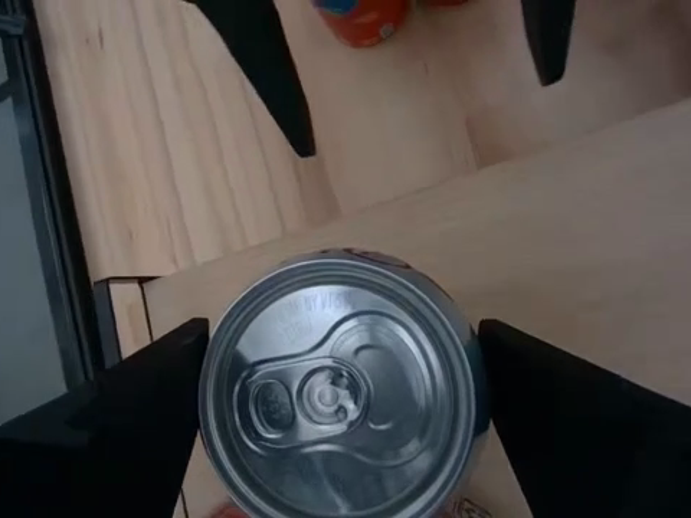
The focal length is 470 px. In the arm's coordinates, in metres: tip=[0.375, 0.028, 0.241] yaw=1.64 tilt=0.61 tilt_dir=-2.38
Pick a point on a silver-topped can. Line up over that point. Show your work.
Silver-topped can: at (337, 389)
Going straight down, the gripper lands at: (347, 344)
Offset right in the image ≈ 0.007 m, after correcting for the viewing angle (in raw pixels, the point is left of the landing spot)
Offset up in the image ≈ -0.006 m
Image right, in the arm's axes = (cos(yaw), sin(yaw)) = (cos(1.64), sin(1.64)) = (-0.069, 0.998)
Image up, in the arm's axes = (-sin(yaw), cos(yaw)) = (-0.998, -0.069)
Move = offset right × image right + offset up × image up = 0.007 × (-0.069, 0.998) + (-0.006) × (-0.998, -0.069) = (0.006, 0.007) m
Goal = tip + move = (0.375, 0.028) + (0.006, 0.007) = (0.381, 0.035) m
Length of the move = √(0.006² + 0.007²) = 0.009 m
Lined up before moving (within 0.02 m)? 0.009 < 0.02, so yes
